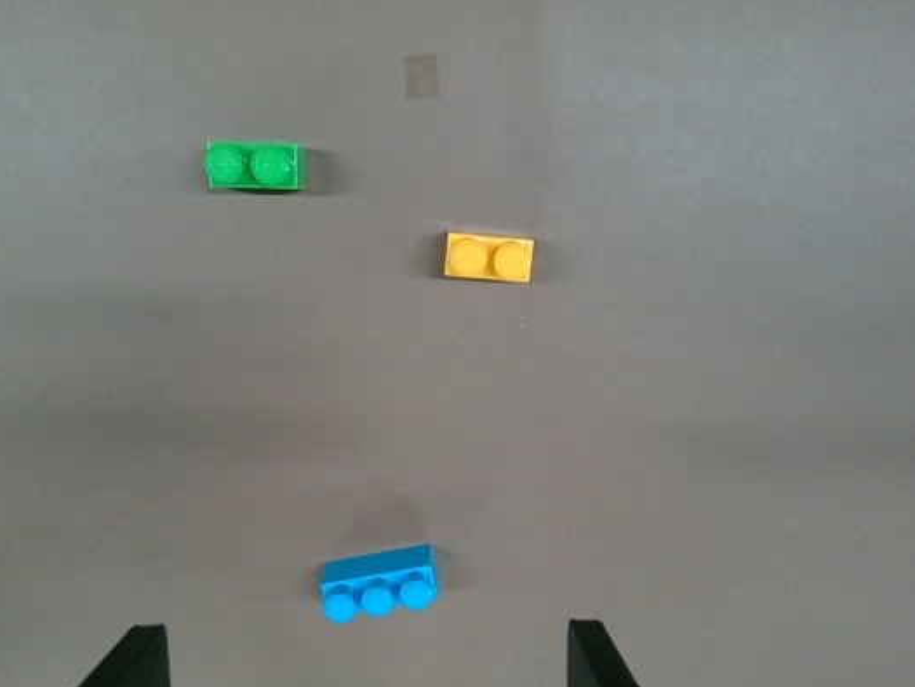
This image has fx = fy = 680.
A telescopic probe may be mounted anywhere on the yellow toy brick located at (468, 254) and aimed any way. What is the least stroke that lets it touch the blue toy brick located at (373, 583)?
0.231 meters

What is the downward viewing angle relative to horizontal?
78°

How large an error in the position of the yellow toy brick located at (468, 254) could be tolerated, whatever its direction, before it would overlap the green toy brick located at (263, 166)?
0.109 meters

